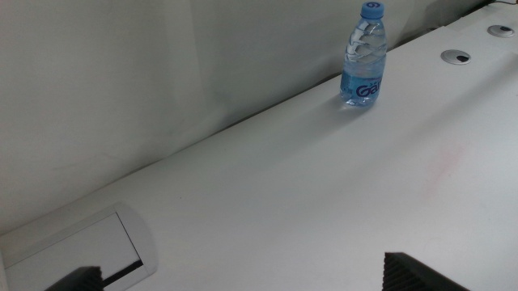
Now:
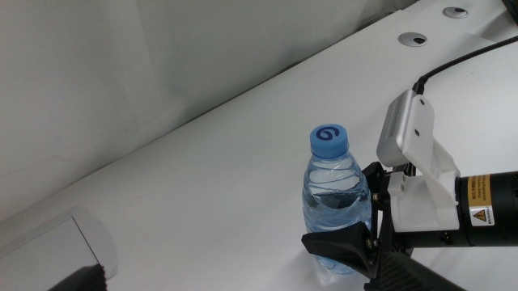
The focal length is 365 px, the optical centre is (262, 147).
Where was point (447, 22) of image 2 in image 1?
[492, 40]
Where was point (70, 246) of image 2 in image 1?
[113, 240]
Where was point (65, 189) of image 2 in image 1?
[109, 185]
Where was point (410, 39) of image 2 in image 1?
[453, 56]
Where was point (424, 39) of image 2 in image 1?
[468, 57]
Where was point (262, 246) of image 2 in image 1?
[298, 256]
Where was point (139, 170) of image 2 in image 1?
[180, 171]
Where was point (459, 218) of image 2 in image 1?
moved
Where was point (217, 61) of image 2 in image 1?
[260, 69]
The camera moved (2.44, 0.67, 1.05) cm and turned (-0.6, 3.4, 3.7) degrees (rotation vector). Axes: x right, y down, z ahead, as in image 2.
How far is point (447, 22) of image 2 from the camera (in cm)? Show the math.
Match in image 1: (492, 40)
Lens distortion: small
With the camera's turn undone = (492, 40) rotated by (0.6, -3.4, -3.7) degrees = (456, 26)
Shift in x = 456 - 447 = 9 px, too small to triangulate
Estimated depth ~ 75.6 cm
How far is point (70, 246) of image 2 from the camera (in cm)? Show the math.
Match in image 1: (113, 240)
Lens distortion: small
With the camera's turn undone = (113, 240) rotated by (0.6, -3.4, -3.7) degrees = (94, 249)
Shift in x = 94 - 70 = 24 px
Pixels from centre = 94 - 262 = -168 px
Depth = (focal length * move right - pixels from centre * move ahead) / shift = (365 * 2.44 - (-168) * 1.05) / 24 = (890.6 - (-176.4)) / 24 = 1067 / 24 = 44.5 cm
